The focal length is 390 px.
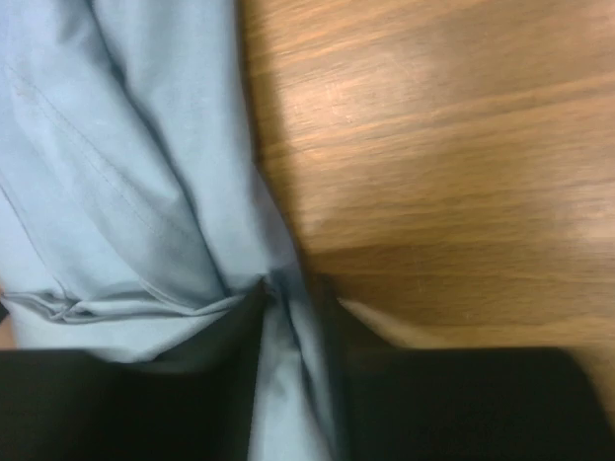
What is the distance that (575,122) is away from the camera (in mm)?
97

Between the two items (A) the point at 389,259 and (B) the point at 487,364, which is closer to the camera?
(B) the point at 487,364

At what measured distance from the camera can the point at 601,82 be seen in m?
0.092

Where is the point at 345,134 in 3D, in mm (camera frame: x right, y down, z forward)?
(12, -31, 126)

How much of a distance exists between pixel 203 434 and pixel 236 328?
3.2 cm

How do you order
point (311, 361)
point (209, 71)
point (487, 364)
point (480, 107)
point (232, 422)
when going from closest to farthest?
point (487, 364)
point (232, 422)
point (480, 107)
point (209, 71)
point (311, 361)

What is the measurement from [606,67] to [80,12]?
163mm

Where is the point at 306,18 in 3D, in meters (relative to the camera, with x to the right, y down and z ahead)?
(0.000, -0.065, 0.119)

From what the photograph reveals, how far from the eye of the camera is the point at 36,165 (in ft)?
0.640

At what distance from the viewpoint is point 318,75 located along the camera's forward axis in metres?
0.123

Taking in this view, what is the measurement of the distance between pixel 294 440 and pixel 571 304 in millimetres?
122

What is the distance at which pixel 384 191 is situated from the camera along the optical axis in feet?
0.417

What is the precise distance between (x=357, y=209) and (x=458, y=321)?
51mm

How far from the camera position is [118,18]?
13.5cm

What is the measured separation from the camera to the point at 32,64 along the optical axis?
15.8 centimetres

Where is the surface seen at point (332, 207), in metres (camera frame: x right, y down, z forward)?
(0.009, -0.008, 0.138)

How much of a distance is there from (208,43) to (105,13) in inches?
1.71

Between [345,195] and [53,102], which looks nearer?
[345,195]

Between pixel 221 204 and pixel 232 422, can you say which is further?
pixel 221 204

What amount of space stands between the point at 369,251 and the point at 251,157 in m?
0.054

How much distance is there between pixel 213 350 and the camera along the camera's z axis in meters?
0.079

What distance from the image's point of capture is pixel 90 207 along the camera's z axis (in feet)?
0.556

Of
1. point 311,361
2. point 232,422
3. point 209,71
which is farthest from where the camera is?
point 311,361
